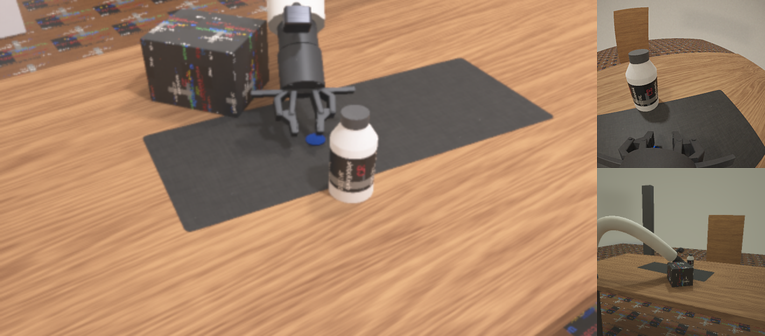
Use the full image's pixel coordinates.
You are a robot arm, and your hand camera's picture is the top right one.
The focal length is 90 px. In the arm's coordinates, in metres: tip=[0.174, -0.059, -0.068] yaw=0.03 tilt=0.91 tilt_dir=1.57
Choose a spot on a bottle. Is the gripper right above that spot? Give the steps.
Bottle: at (642, 80)
Spot straight below the gripper: (663, 142)
Gap right in the image ≈ -0.030 m
Gap up in the image ≈ 0.060 m
Image right, in the arm's axes = (cos(yaw), sin(yaw)) = (cos(0.03), sin(0.03)) = (1.000, 0.030)
Image up, in the arm's axes = (-sin(yaw), cos(yaw)) = (-0.030, 1.000)
Move = gap right × image right + gap up × image up = -0.030 × (1.000, 0.030) + 0.060 × (-0.030, 1.000) = (-0.032, 0.059) m
New position = tip + move = (0.174, -0.059) + (-0.032, 0.059) = (0.142, 0.000) m
Distance to move = √((-0.032)² + 0.059²) = 0.067 m
Lined up (within 0.02 m)? 0.067 ≥ 0.02, so no
